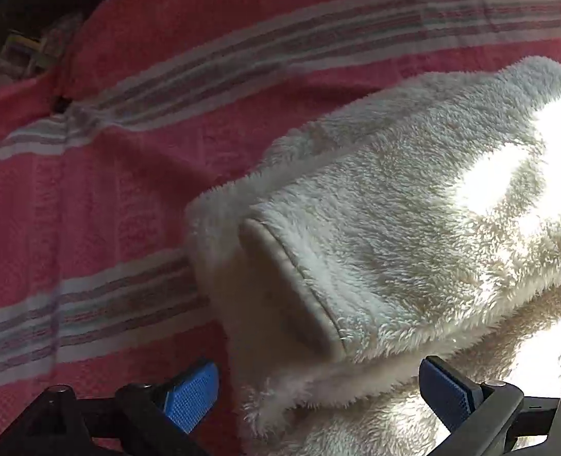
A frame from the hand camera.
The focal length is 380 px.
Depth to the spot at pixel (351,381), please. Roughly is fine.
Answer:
Approx. 174mm.
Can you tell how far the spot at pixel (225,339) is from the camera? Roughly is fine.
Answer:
Approx. 265mm.
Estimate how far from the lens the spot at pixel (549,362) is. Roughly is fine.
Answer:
Approx. 157mm.
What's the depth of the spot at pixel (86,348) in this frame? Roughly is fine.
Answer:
Approx. 282mm.
